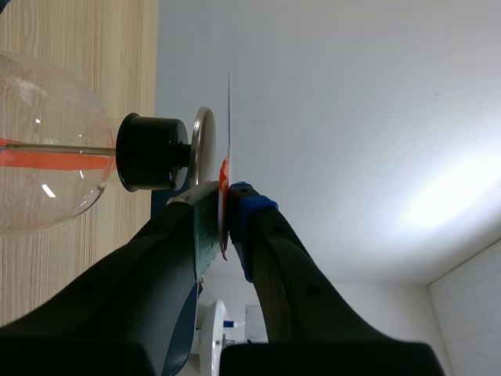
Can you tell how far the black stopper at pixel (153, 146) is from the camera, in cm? 13.9 cm
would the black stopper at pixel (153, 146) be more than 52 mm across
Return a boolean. false
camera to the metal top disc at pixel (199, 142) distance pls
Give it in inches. 5.4 in
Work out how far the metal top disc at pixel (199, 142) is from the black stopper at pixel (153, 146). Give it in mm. 21 mm
